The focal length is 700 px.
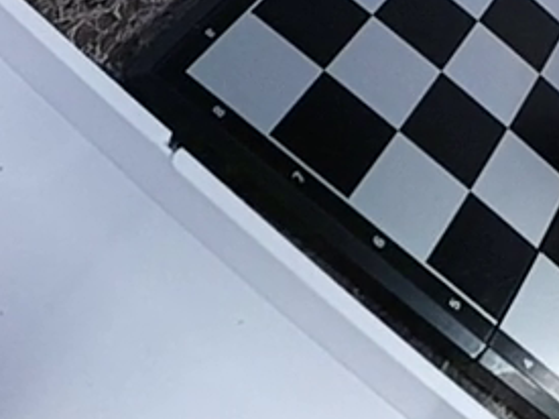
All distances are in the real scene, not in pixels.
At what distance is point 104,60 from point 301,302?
10.5 cm

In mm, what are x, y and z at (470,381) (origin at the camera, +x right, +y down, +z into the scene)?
(64, 58, 225)

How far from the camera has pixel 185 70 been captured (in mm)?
214

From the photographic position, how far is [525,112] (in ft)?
0.805

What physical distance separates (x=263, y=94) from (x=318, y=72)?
0.070ft

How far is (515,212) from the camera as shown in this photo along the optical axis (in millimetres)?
231

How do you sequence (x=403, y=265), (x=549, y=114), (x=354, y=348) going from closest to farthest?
(x=354, y=348) → (x=403, y=265) → (x=549, y=114)

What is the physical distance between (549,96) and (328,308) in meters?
0.133

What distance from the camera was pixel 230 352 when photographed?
20.4cm

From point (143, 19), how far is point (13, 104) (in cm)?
5.6

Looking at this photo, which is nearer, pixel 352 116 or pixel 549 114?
pixel 352 116

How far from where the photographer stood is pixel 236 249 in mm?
194

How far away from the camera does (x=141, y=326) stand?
0.655ft

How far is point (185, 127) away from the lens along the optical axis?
8.39 inches

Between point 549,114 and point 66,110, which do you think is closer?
point 66,110

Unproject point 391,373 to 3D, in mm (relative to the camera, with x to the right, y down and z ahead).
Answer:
(31, 46, 190)

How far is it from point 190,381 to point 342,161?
0.082 metres

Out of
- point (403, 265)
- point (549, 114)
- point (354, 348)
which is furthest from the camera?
point (549, 114)

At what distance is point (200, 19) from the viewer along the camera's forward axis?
0.222m

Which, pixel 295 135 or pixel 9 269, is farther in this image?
pixel 295 135

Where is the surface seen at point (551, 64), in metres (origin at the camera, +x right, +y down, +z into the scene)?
(0.107, -0.057, 0.257)

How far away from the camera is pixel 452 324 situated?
0.700ft

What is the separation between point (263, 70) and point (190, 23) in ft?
0.094
